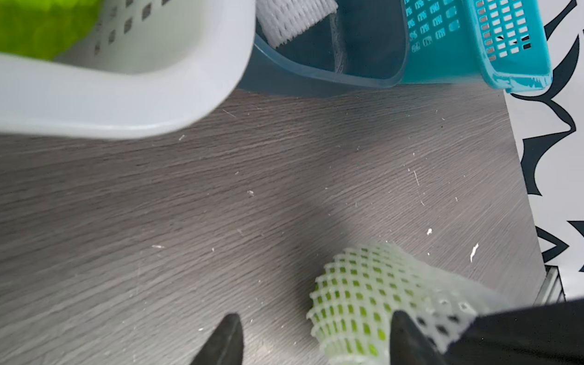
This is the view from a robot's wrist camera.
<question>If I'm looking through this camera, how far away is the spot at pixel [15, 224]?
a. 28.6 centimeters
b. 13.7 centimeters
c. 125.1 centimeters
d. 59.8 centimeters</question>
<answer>b</answer>
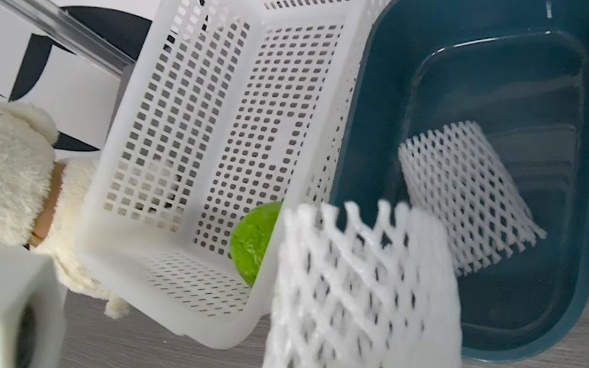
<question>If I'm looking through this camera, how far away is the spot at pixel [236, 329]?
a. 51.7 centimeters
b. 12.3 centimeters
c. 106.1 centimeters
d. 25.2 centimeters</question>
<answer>d</answer>
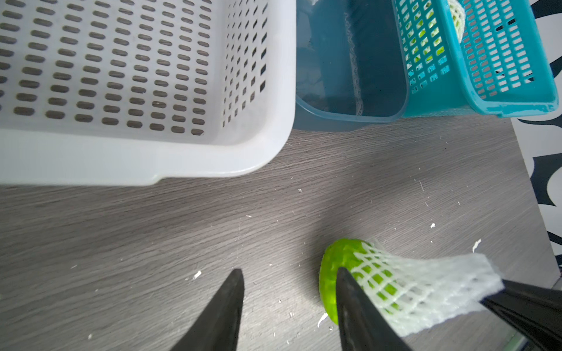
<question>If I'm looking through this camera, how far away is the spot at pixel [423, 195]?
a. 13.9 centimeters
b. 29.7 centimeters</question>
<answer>b</answer>
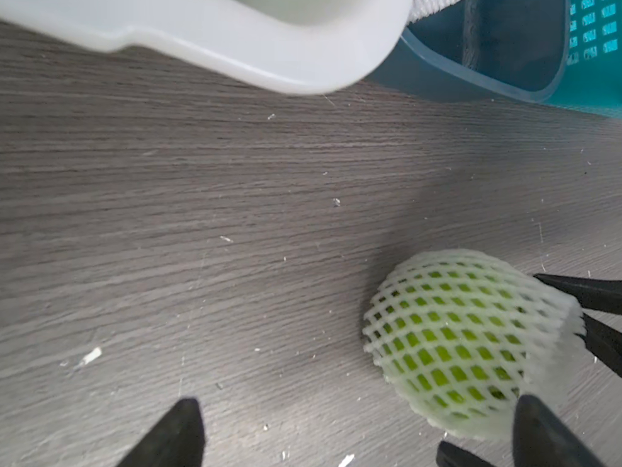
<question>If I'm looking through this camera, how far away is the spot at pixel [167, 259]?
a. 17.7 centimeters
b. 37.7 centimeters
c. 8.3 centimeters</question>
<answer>a</answer>
